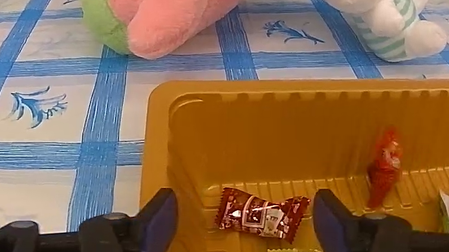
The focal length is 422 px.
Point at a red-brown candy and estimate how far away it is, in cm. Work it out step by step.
Position in the image: (258, 218)
Edges: (219, 203), (300, 221)
Apparent size = √((300 − 219)² + (221 − 203)²) = 83 px
True size ≈ 4.9 cm
Depth = focal length × true size / apparent size = 422 × 4.9 / 83 = 24.9 cm
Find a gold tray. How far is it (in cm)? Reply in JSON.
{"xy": [371, 99], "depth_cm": 25.3}
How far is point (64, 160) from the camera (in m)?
0.277
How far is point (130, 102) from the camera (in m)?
0.331
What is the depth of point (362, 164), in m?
0.277
